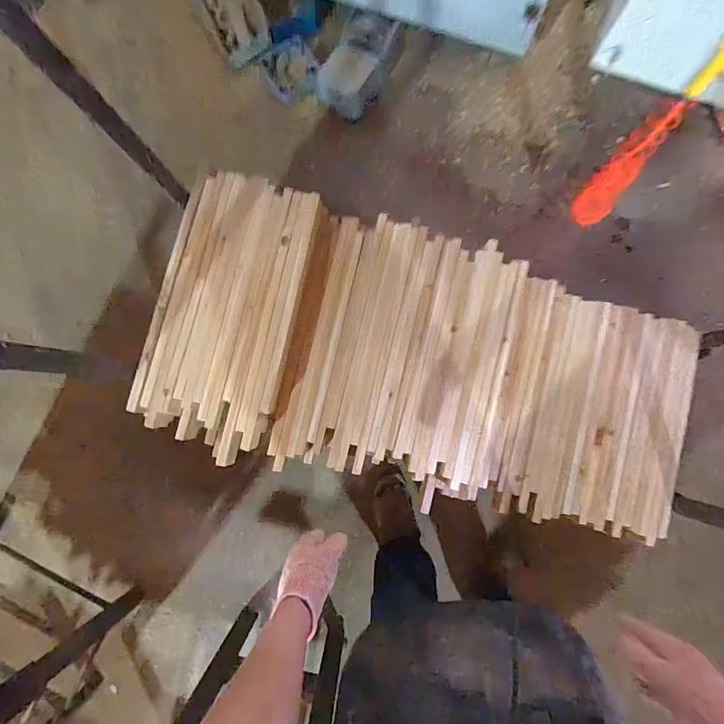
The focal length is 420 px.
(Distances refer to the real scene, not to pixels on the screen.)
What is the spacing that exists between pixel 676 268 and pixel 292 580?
1.364 meters

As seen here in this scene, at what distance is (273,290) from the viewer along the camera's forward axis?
859 mm

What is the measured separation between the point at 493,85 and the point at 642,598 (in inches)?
61.93

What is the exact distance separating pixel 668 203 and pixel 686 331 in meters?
0.534

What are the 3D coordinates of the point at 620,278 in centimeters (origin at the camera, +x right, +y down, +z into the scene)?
(80.0, -25.8, 130.2)

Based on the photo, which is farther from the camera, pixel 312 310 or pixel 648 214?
pixel 648 214

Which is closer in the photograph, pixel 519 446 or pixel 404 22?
pixel 519 446

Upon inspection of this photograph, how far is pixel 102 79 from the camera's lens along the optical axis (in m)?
1.472

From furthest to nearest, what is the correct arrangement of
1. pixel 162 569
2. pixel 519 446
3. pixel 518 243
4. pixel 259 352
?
pixel 518 243 → pixel 162 569 → pixel 519 446 → pixel 259 352

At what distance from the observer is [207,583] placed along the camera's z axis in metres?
1.176

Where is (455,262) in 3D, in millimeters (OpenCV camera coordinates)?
(202, -215, 913)

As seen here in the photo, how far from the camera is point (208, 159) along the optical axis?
1.346 meters

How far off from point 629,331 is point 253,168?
116.5 cm

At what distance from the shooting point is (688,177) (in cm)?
122.0

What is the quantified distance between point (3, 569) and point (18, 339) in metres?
0.684

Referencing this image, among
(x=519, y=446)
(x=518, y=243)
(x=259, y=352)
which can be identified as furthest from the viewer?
(x=518, y=243)

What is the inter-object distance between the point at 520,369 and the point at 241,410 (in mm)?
610

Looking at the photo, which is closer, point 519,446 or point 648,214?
point 519,446

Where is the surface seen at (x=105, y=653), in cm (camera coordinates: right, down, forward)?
(-68.3, 77.6, 114.1)

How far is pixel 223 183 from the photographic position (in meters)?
0.880

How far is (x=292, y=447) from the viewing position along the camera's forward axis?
0.893 metres

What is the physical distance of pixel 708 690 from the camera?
41.9 cm

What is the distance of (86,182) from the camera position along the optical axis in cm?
153.0
